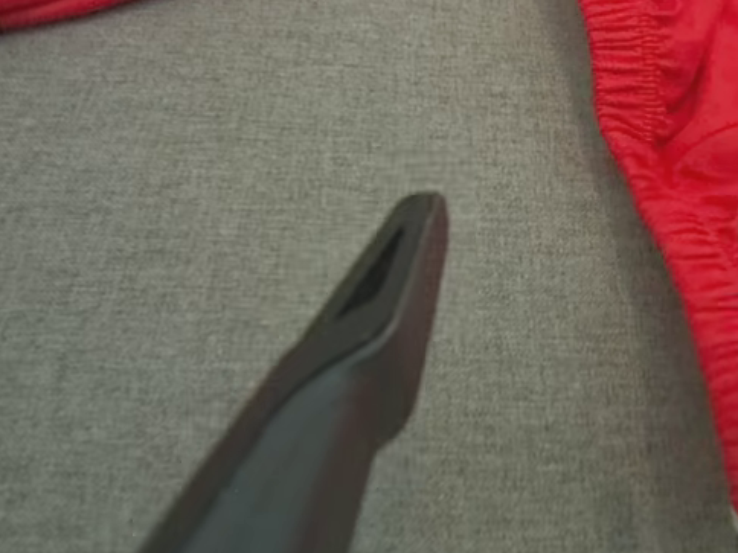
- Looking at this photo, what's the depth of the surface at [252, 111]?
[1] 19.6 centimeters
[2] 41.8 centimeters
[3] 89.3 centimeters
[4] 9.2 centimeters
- 1
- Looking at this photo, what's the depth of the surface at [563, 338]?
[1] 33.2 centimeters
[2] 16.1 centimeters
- 2
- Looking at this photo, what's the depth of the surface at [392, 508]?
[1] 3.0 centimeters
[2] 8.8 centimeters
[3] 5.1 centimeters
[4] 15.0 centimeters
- 4
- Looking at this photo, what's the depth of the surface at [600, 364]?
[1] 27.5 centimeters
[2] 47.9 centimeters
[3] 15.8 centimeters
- 3
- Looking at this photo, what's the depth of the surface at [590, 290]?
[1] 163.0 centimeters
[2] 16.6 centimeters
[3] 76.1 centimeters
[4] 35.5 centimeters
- 2
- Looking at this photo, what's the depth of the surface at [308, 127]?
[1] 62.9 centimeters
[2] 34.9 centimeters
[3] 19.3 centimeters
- 3
